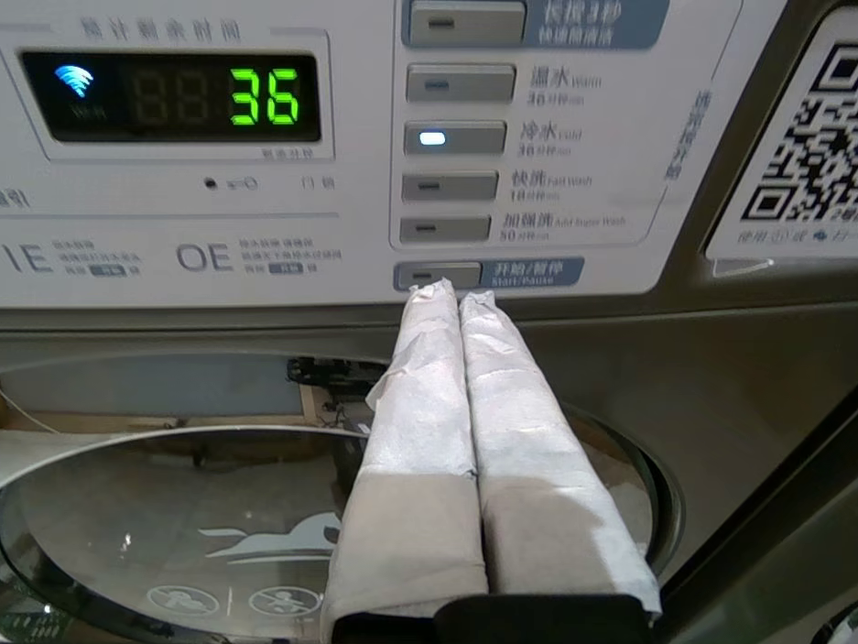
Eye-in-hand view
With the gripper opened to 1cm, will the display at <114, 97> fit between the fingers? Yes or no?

No.

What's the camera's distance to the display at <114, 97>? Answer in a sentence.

It's 14.5cm away.

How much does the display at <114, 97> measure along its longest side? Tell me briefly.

Probably 6.8cm.

